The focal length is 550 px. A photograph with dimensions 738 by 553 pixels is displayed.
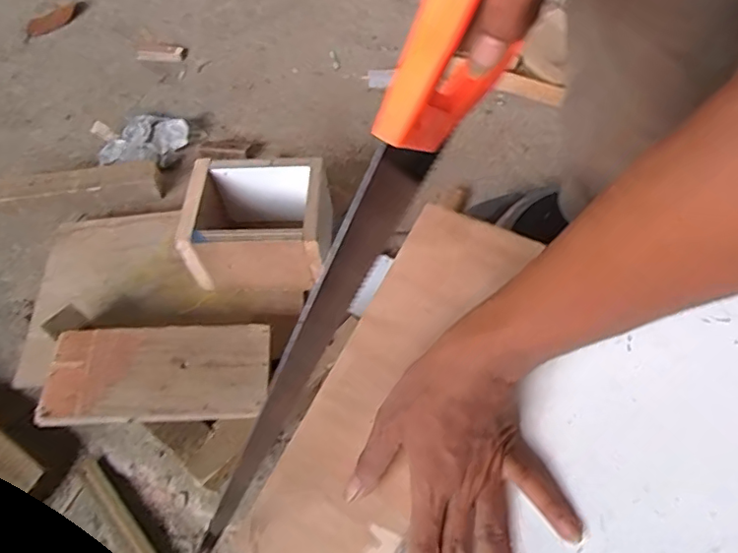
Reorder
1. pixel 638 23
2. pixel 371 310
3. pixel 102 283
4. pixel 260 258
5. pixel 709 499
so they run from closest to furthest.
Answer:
pixel 709 499 < pixel 638 23 < pixel 371 310 < pixel 260 258 < pixel 102 283

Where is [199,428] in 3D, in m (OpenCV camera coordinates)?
(-0.174, 0.156, 0.570)

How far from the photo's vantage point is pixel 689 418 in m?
0.31

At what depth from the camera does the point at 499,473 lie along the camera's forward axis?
0.35 metres

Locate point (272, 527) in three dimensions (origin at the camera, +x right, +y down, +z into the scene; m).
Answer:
(-0.068, 0.177, 0.390)

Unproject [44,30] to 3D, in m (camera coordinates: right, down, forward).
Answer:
(-0.635, -0.484, 1.087)

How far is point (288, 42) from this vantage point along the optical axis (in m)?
1.04

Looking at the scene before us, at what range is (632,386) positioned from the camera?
0.34 m

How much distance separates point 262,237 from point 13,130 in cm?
61.8

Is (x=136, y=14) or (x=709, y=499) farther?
(x=136, y=14)

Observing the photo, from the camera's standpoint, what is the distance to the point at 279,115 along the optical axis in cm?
92.7

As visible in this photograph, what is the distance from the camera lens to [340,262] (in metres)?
0.78

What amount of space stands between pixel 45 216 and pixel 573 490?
31.83 inches

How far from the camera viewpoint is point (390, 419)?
356 mm

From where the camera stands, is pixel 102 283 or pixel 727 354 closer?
pixel 727 354

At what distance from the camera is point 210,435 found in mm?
567

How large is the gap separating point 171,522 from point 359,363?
0.33 meters

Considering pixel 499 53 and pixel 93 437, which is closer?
pixel 499 53

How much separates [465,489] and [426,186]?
563 mm

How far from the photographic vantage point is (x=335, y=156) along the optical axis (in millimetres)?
870

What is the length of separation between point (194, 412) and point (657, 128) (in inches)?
19.35

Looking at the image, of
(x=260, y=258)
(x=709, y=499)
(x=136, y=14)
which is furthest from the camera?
(x=136, y=14)

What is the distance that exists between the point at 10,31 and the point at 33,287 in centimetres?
63.9
